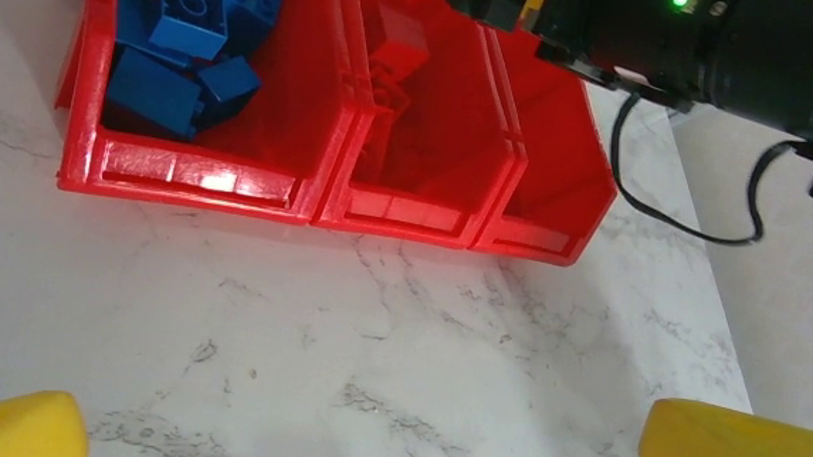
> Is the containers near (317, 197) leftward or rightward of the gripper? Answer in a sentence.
Measured against the claw, the containers near (317, 197) lies left.
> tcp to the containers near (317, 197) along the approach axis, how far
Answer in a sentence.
Projected onto the approach axis, the distance from the fingertips to the containers near (317, 197) comes to 0.191 m.
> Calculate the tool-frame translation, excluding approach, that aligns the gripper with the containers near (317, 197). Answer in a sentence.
The alignment correction needed for the containers near (317, 197) in the end effector's frame is 0.025 m to the left and 0.043 m down.
